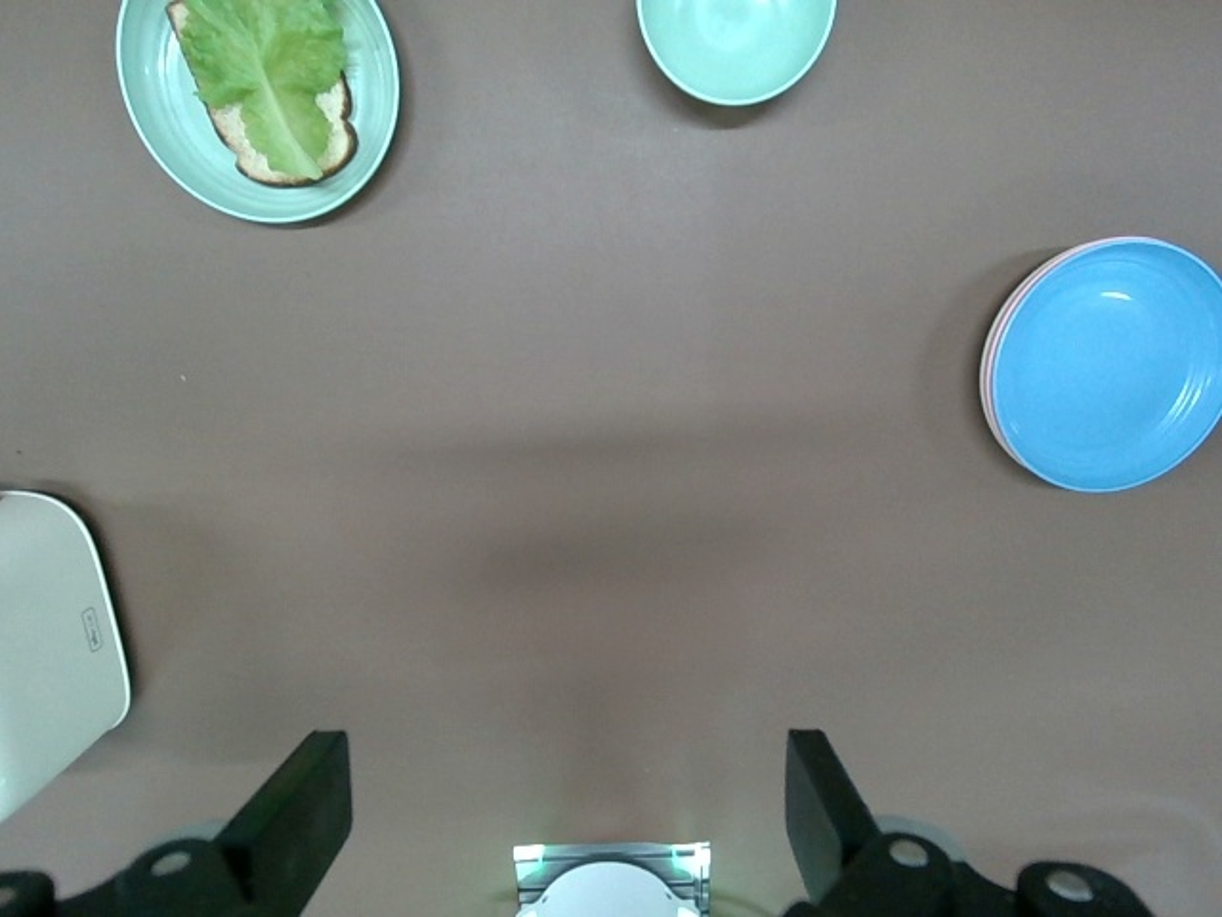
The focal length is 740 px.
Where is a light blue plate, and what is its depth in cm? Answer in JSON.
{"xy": [1104, 392], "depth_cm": 60.8}
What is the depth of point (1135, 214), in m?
0.578
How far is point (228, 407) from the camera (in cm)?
61.3
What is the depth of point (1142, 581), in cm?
66.2
